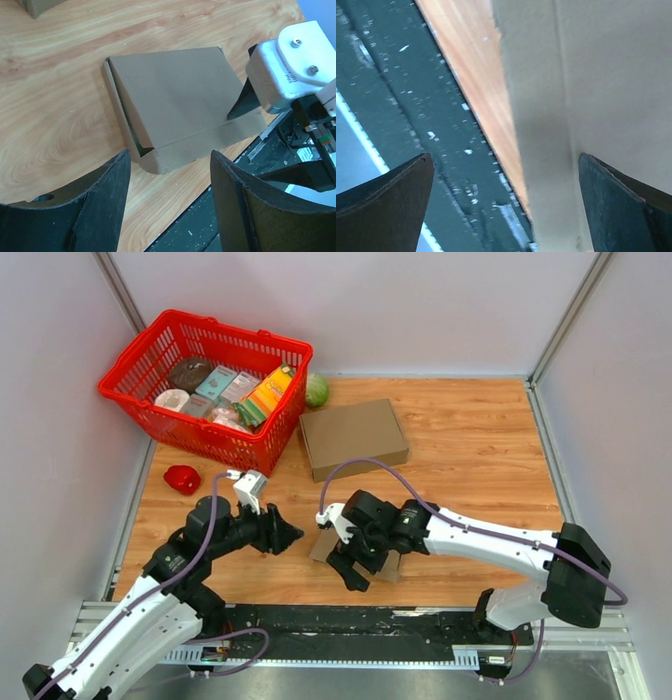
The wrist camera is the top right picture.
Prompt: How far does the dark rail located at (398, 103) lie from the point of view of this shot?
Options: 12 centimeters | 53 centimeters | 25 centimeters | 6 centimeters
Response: 25 centimeters

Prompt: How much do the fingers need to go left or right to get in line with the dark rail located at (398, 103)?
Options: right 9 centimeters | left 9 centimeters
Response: left 9 centimeters

